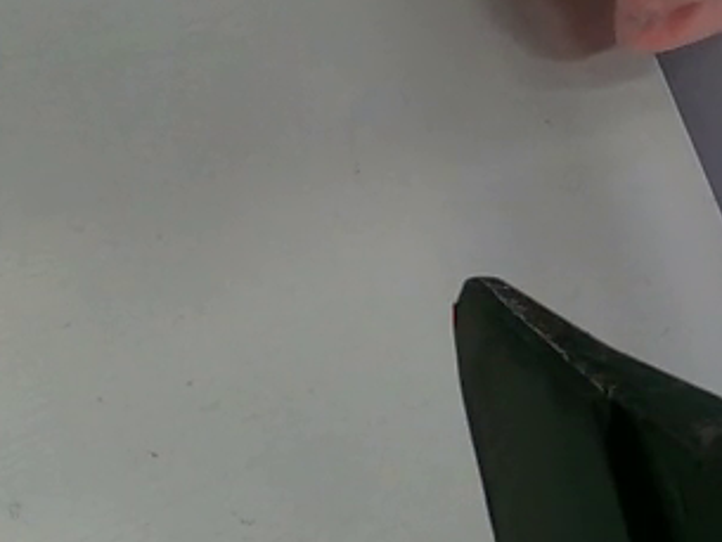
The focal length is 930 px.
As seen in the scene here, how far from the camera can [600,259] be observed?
67.6 centimetres

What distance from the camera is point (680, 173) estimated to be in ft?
2.58

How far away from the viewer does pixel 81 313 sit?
39.4cm

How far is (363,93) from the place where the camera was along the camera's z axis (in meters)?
0.55

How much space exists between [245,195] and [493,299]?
348 millimetres

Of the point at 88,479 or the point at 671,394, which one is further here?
the point at 88,479

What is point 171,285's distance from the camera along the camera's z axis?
42.9 cm

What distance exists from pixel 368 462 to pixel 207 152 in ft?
0.58

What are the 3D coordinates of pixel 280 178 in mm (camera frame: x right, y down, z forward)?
(-43, -49, 490)

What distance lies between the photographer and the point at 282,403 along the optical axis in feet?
1.50

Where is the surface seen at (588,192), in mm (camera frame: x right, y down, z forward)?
(160, -57, 688)

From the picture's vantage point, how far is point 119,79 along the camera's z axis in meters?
0.43

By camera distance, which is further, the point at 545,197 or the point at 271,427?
the point at 545,197

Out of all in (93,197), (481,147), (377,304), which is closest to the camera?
(93,197)

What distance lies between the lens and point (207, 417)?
0.43 m

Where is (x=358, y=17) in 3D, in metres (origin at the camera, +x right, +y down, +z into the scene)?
(-0.002, -0.155, 0.564)

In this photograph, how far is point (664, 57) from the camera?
2.832 feet

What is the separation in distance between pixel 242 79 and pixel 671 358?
0.39 metres

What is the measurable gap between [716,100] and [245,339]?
57.1 cm

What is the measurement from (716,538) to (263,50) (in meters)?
0.46

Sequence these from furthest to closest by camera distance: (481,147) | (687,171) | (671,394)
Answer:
1. (687,171)
2. (481,147)
3. (671,394)

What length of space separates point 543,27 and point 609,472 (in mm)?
649

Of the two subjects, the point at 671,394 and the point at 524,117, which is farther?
the point at 524,117
